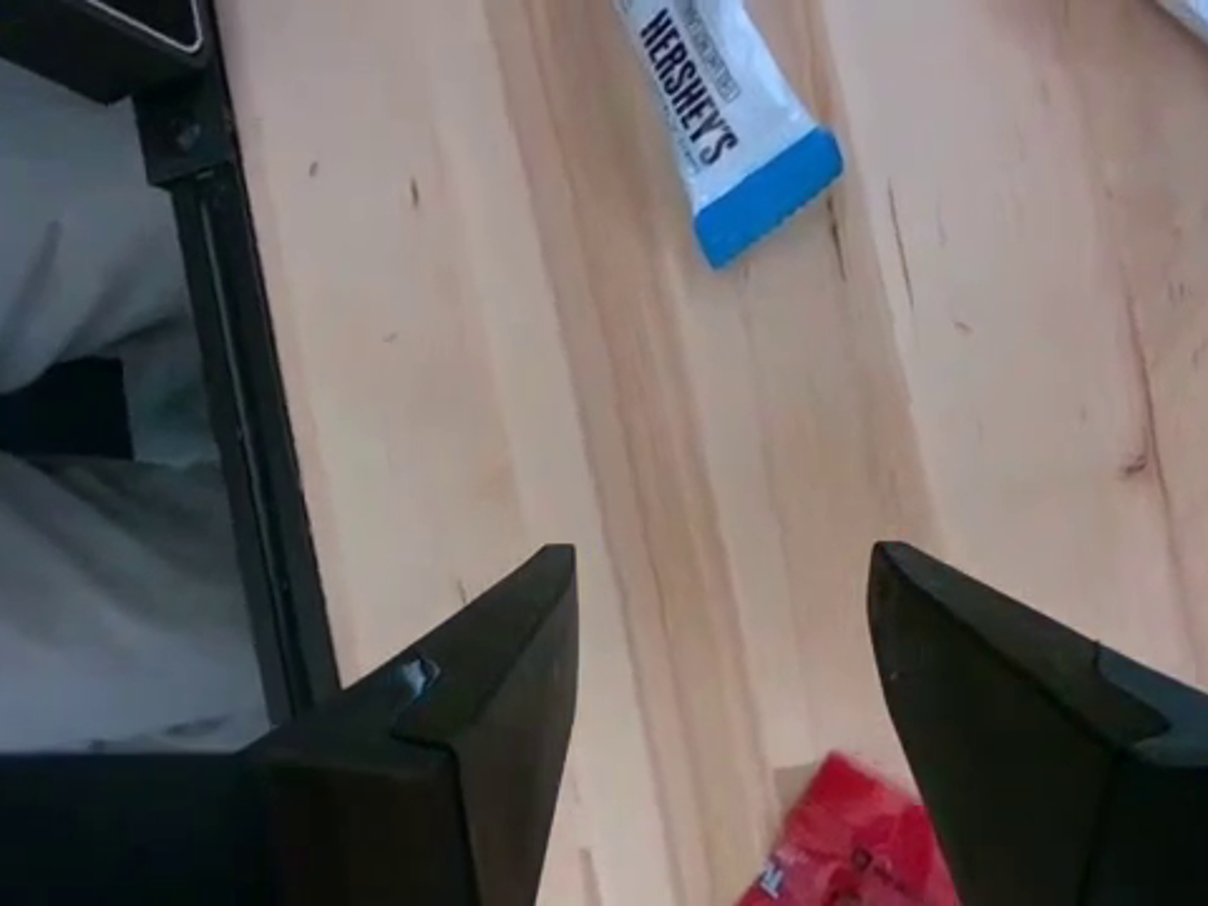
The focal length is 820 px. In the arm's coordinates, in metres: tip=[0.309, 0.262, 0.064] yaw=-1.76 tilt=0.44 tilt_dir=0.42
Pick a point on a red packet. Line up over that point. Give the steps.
Red packet: at (856, 846)
Spot straight below the gripper: (801, 537)
Offset right in the picture ≈ 0.011 m
Offset up in the picture ≈ -0.063 m
Picture right, in the arm's axes = (cos(yaw), sin(yaw)) = (cos(-1.76), sin(-1.76)) = (-0.188, -0.982)
Picture up, in the arm's axes = (-sin(yaw), cos(yaw)) = (0.982, -0.188)
Move = offset right · picture right + offset up · picture up = 0.011 · (-0.188, -0.982) + (-0.063) · (0.982, -0.188) = (-0.064, 0.001) m
Goal = tip + move = (0.309, 0.262) + (-0.064, 0.001) = (0.245, 0.263) m
Distance to move = √((-0.064)² + 0.001²) = 0.064 m
Lined up before the move (within 0.02 m)? 0.064 ≥ 0.02, so no
